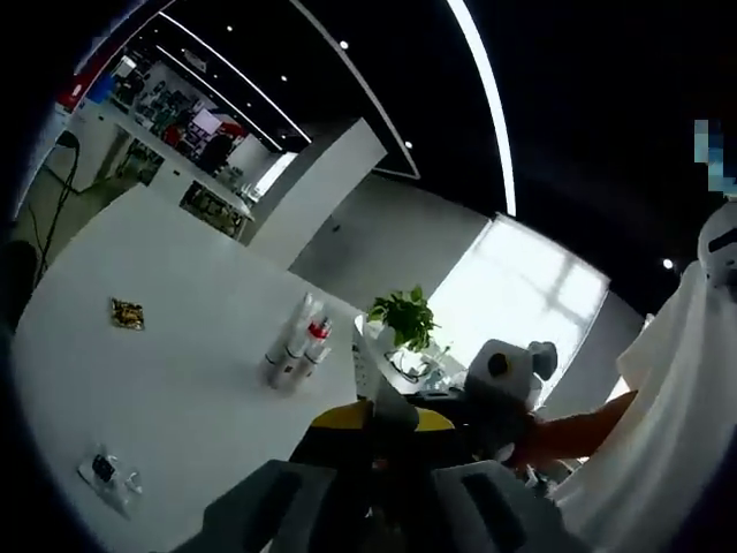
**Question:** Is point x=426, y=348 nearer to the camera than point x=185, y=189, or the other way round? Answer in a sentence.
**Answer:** Point x=426, y=348 is nearer.

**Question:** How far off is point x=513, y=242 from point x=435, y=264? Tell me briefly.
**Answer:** 3.3 feet

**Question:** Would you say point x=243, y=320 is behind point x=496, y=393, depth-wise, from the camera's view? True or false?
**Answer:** True.

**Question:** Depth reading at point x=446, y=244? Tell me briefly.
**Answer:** About 9.5 feet.

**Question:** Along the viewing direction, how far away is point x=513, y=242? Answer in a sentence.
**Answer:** Its depth is about 8.4 feet.

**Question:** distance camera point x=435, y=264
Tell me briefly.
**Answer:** 9.4 feet from the camera.

